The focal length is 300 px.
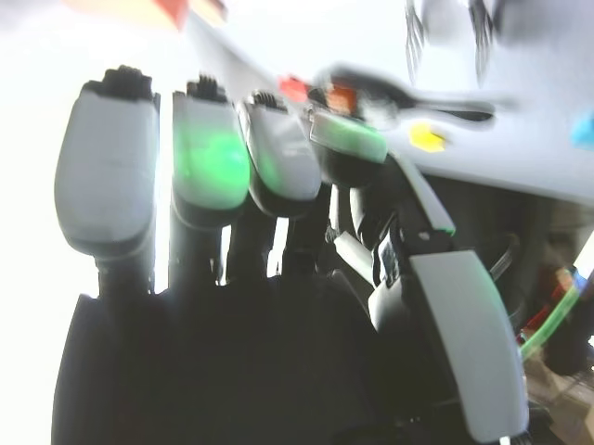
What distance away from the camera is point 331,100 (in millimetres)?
481

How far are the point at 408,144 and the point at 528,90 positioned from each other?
306 mm

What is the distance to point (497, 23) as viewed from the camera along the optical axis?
0.24 meters

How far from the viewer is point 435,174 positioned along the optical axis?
0.75m

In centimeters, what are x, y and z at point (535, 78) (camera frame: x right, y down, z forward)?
(24.2, -16.4, 28.4)

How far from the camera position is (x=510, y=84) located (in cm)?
30.9

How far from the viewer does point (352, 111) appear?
0.49m

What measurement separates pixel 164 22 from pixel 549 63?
1.114 feet

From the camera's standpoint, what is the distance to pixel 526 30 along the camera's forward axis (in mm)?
234

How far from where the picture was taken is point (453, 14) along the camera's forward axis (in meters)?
0.24

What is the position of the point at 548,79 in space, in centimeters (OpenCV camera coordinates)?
(25.1, -16.1, 27.9)

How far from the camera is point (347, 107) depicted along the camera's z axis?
47.8 centimetres

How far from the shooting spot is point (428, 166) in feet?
2.34

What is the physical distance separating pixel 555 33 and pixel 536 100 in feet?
0.35

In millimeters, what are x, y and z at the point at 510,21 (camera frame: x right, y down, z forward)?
(177, -182, 231)
